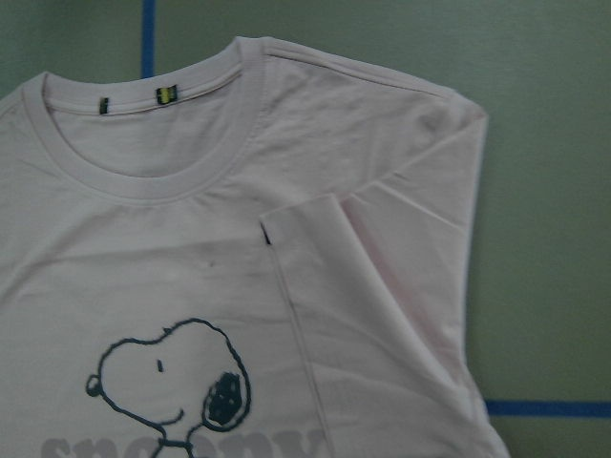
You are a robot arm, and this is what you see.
Pick the nearer of the spot at [544, 283] and the spot at [62, 393]. the spot at [544, 283]
Pick the nearer of the spot at [556, 435] and the spot at [2, 260]. the spot at [556, 435]
How far does the camera sit from the spot at [418, 419], in centimetres? 27.7 cm
If I'm looking through this camera, how far away is the spot at [494, 300], in centimetres? 27.7 cm
What is the true 3D distance from the spot at [307, 303] to the spot at [556, 435], in centimetres? 17.0 cm
